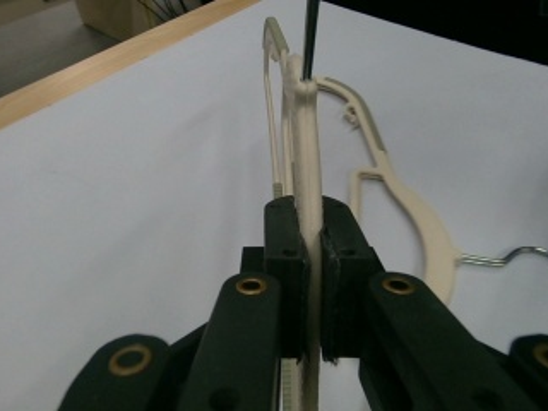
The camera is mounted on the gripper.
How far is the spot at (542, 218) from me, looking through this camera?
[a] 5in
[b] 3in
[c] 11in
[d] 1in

c

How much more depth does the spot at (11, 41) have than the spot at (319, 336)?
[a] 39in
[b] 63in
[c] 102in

b

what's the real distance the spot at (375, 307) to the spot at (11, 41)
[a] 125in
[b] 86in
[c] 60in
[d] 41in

b

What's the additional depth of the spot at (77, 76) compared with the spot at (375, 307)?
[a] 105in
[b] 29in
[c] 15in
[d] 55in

c

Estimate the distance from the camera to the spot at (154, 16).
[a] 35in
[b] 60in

b

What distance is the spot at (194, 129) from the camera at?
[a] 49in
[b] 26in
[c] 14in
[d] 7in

c

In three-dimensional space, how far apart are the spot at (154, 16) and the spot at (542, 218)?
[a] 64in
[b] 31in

a

